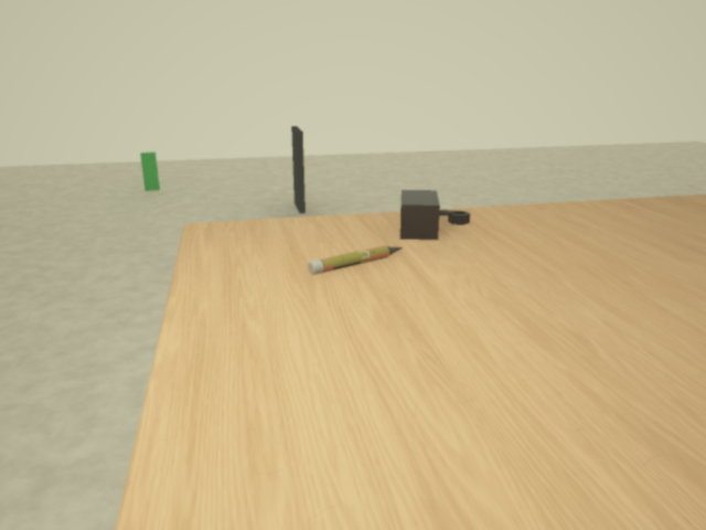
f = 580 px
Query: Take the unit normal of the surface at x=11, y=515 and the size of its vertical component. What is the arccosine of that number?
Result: around 0 degrees
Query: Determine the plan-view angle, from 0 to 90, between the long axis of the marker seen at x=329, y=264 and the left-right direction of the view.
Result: around 34 degrees
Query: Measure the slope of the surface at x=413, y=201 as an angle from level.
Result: around 2 degrees
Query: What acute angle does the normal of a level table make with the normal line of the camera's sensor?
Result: around 70 degrees
